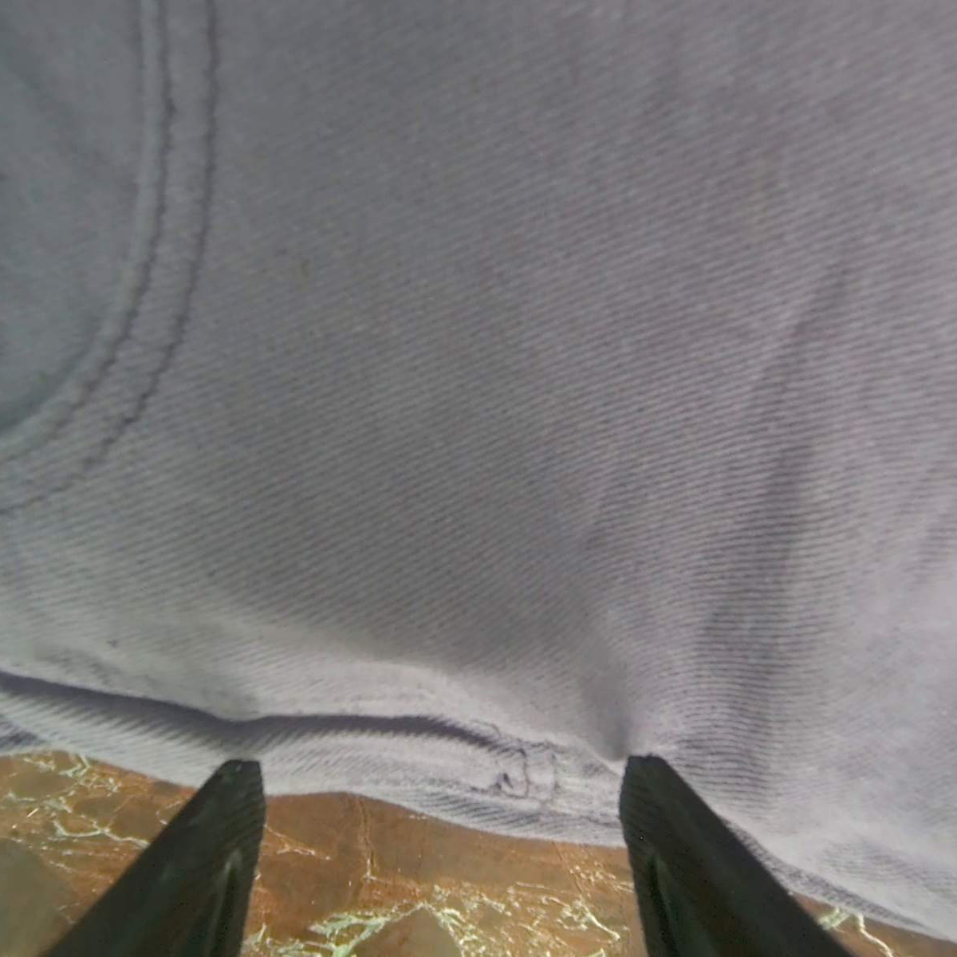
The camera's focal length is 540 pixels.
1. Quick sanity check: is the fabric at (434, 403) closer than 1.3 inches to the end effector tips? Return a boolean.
false
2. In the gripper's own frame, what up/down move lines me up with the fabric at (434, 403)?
up by 2.1 inches
